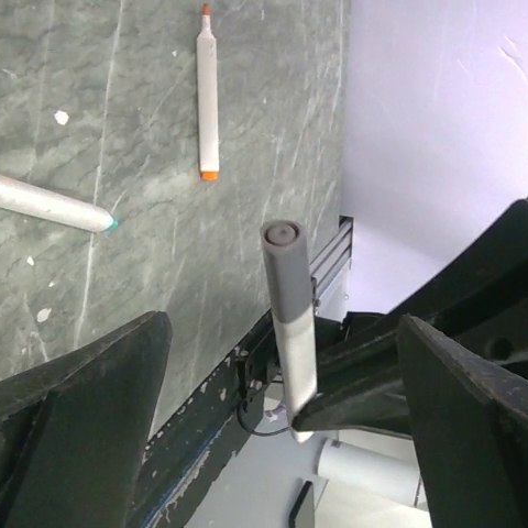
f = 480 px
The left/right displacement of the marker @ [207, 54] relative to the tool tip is 0.06 meters left.
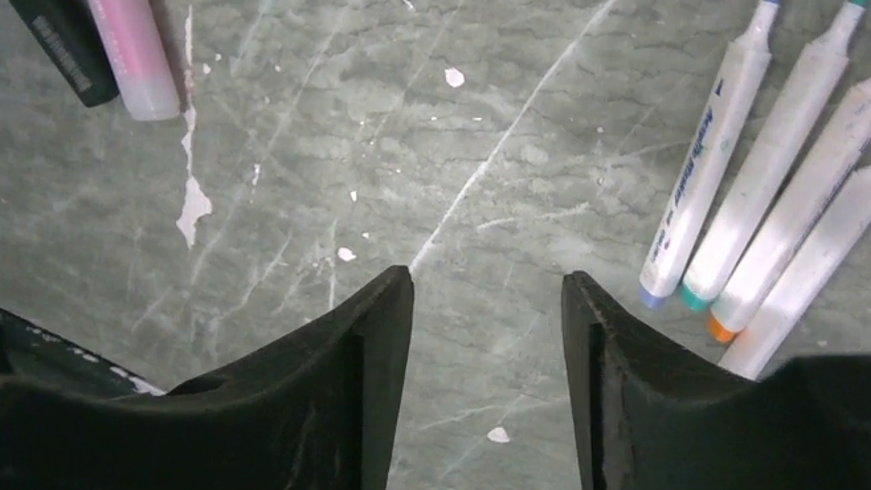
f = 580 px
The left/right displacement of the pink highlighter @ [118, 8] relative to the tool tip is 0.15 meters left.
